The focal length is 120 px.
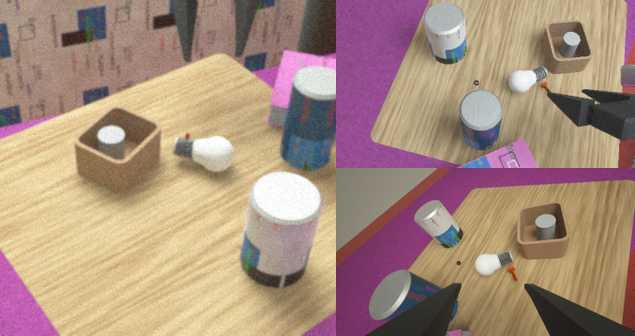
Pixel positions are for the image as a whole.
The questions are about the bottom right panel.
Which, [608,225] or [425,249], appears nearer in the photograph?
[608,225]

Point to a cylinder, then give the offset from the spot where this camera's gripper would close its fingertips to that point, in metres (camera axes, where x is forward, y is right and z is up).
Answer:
[545,227], offset (0.085, 0.095, 0.076)

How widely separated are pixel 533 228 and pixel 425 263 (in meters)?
0.30

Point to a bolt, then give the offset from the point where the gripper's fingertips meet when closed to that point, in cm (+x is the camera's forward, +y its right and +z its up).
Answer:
[512, 272], offset (10.4, 4.3, -0.4)

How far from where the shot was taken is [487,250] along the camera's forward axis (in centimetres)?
29.7

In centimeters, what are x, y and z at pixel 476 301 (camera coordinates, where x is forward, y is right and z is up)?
(23.8, -1.7, -9.6)

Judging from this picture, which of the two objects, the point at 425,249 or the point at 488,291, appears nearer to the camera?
the point at 488,291

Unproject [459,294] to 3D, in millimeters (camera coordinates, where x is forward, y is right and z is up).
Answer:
(260, -54, -90)

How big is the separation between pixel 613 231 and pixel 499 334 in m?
0.26

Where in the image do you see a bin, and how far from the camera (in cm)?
[530,234], 27.2 cm

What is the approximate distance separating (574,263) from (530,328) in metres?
0.13

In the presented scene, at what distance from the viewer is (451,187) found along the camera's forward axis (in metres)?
0.58

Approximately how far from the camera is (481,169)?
572mm

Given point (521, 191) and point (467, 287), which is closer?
point (467, 287)

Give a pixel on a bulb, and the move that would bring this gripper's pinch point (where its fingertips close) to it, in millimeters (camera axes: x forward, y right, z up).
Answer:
[492, 262], offset (102, 5, 15)

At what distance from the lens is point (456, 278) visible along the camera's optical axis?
28.6cm

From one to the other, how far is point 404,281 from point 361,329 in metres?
0.30

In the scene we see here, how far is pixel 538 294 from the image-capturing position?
3.90 inches

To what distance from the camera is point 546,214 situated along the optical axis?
0.23 meters

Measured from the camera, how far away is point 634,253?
0.86 meters

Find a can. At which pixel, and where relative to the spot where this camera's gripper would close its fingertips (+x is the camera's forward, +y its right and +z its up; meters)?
(401,295), offset (0.022, -0.109, -0.018)

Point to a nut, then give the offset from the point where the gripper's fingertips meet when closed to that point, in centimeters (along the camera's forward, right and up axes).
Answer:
[458,262], offset (18.0, -7.5, 0.8)

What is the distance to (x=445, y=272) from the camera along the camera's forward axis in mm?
308
